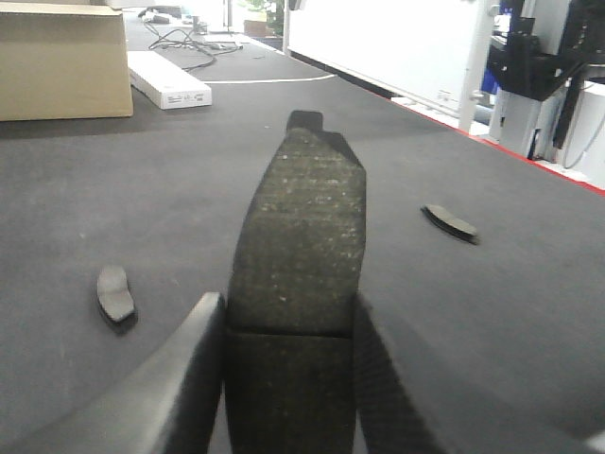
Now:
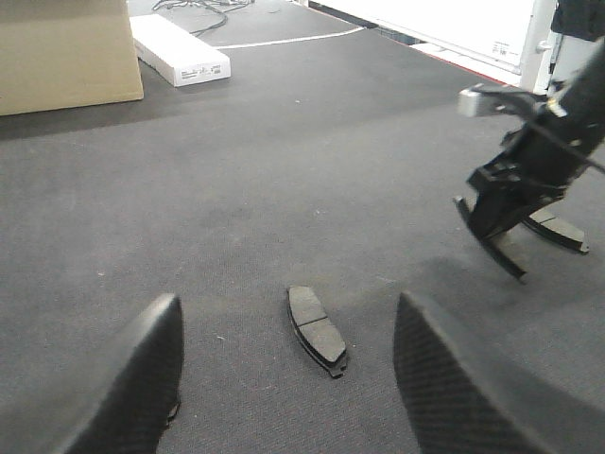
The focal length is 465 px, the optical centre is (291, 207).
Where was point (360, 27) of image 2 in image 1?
[332, 75]
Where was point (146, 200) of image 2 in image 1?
[126, 189]
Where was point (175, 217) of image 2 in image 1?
[148, 201]
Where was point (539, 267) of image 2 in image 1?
[436, 250]
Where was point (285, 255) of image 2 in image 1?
[236, 232]
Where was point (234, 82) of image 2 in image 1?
[214, 109]
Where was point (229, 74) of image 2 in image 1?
[210, 102]
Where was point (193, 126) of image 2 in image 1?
[173, 139]
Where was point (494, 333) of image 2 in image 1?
[389, 289]
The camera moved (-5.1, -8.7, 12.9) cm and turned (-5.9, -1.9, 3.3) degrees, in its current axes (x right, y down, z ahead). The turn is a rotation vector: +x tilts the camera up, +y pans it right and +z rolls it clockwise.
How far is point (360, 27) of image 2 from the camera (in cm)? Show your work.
Match in image 1: (332, 75)
Lens distortion: small
Without the rotation = (332, 75) rotated by (5.9, 1.9, -3.3) degrees = (340, 18)
Parallax in x = 340 - 360 = -20 px
Pixels from centre = 340 - 291 = 49 px
Depth = (focal length · move right - pixels from centre · move ahead) / parallax = (465 · (-5.1) - 49 · 12.9) / (-20) = (-2371.5 - 632.1) / (-20) = -3003.6 / (-20) = 150.2 cm
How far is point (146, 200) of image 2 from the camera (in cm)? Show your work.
Match in image 1: (126, 189)
Lens distortion: small
Without the rotation = (126, 189) rotated by (5.9, 1.9, -3.3) degrees = (140, 150)
Parallax in y = 150 - 200 = -50 px
Pixels from centre = 150 - 207 = -57 px
Depth = (focal length · move down - pixels from centre · move ahead) / parallax = (465 · (-8.7) - (-57) · 12.9) / (-50) = (-4045.5 - (-735.3)) / (-50) = -3310.2 / (-50) = 66.2 cm
